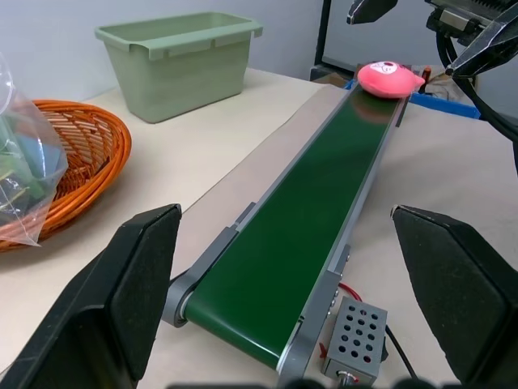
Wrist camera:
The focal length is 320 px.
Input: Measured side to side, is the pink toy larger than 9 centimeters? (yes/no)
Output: no
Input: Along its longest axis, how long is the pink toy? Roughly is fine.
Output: At full length, the pink toy measures close to 10 centimeters.
